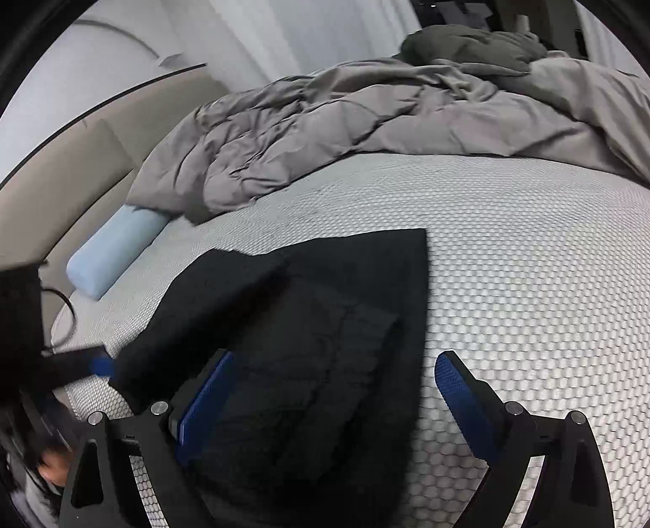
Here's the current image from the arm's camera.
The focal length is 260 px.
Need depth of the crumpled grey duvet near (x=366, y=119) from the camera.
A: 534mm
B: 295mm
A
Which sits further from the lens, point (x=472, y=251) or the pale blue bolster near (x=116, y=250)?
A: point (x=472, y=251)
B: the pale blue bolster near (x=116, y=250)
B
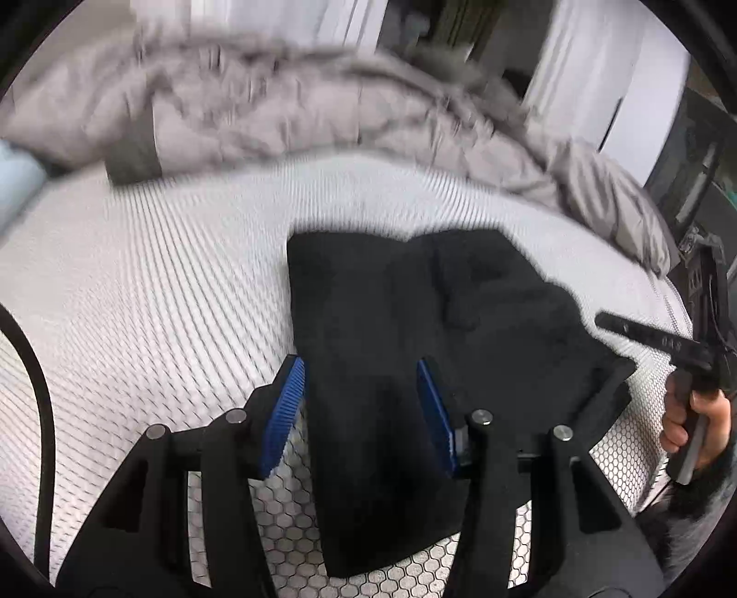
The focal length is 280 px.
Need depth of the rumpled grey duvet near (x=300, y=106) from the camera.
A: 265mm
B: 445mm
B
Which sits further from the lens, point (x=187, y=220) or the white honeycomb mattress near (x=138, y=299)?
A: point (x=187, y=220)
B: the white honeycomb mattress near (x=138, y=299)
A
